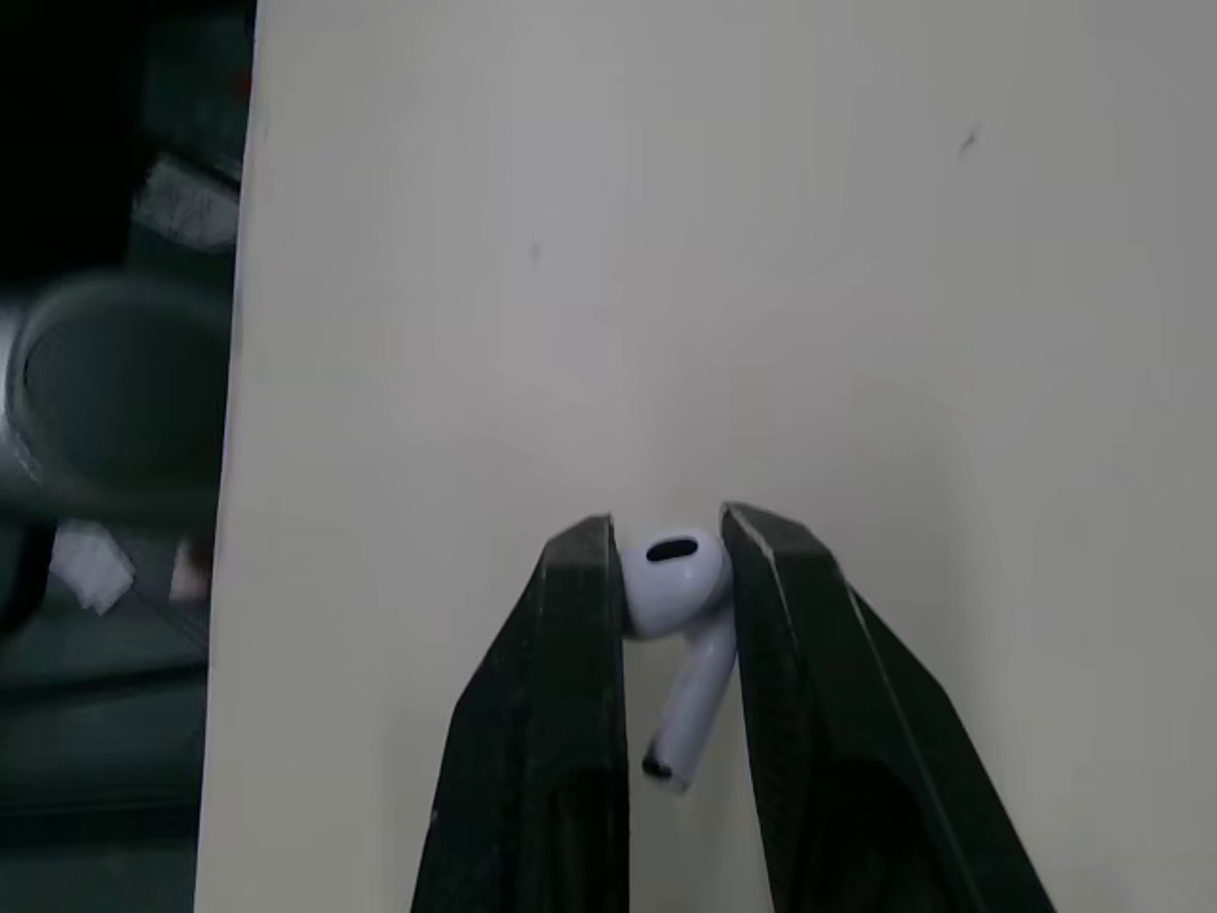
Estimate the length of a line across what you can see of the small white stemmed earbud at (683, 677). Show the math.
Actual span ≈ 2.9 cm
Endpoints: (674, 532), (690, 780)
Apparent span = √((690 − 674)² + (780 − 532)²) = 249 px
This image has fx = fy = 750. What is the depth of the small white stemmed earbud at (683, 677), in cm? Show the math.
Depth = focal length × actual span ÷ apparent span = 750 × 2.9 ÷ 249 = 8.7 cm
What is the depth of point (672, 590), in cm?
8.7
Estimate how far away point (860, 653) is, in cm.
6.7
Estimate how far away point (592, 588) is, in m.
0.07
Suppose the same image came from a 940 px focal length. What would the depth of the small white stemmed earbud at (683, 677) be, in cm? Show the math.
Depth = focal length × actual span ÷ apparent span = 940 × 2.9 ÷ 249 = 10.9 cm
